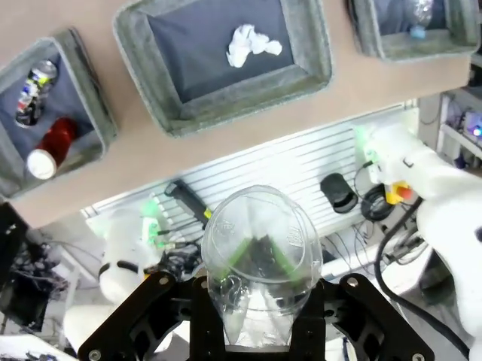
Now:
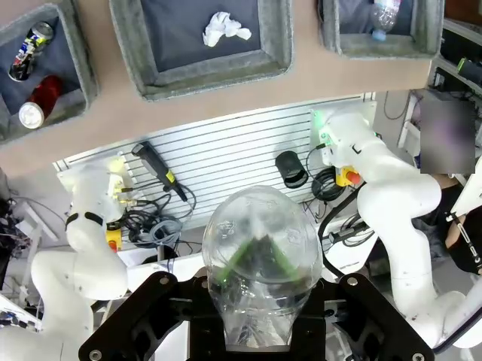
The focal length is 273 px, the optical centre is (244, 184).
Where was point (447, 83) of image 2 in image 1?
[478, 77]
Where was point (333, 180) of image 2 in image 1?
[383, 198]
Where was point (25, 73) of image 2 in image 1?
[32, 117]
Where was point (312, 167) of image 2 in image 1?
[360, 187]
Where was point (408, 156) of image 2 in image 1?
[447, 159]
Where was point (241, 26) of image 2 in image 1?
[269, 40]
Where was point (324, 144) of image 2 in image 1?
[371, 162]
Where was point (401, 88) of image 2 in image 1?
[442, 89]
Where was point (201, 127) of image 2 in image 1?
[237, 158]
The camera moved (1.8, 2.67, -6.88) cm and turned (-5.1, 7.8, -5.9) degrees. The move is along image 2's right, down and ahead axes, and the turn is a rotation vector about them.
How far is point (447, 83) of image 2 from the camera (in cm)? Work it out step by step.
Same point in image 1: (478, 77)
Lens distortion: too large to triangulate
Depth by eye ≈ 137.6 cm
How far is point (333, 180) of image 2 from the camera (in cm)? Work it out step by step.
Same point in image 1: (383, 198)
Lens distortion: too large to triangulate
Depth by eye ≈ 99.6 cm
